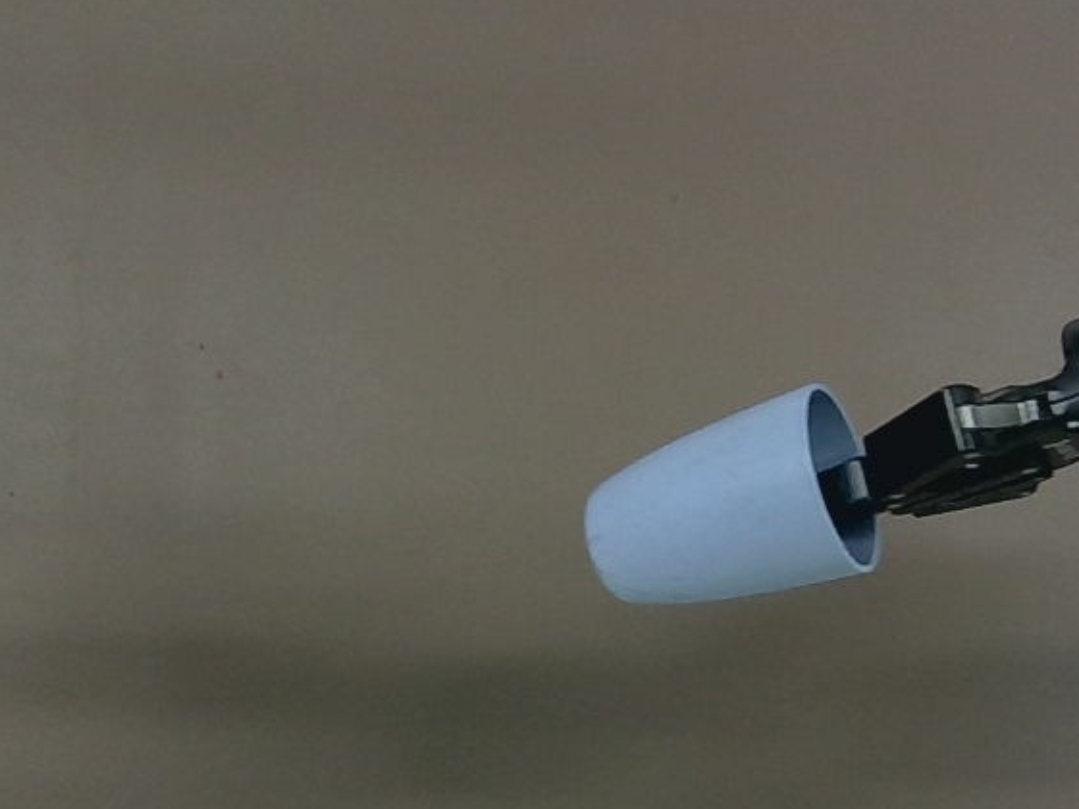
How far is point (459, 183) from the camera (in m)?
0.876
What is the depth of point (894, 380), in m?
0.860
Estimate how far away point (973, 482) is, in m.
0.528
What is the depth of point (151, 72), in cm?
87.7
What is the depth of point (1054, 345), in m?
0.868
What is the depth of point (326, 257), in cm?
87.1
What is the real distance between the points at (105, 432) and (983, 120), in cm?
61.3
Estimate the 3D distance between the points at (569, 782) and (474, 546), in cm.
16.4
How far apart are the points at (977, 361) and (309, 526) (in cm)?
45.0
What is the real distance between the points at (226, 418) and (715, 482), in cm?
46.0
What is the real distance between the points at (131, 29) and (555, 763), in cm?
56.4
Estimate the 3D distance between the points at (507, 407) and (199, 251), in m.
0.231
